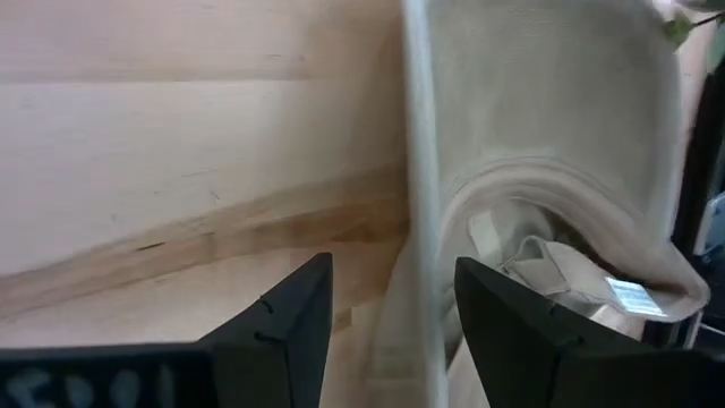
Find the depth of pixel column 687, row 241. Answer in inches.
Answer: roughly 12.1 inches
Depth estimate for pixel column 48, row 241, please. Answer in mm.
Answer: roughly 92 millimeters
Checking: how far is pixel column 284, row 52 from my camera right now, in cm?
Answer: roughly 11.3 centimeters
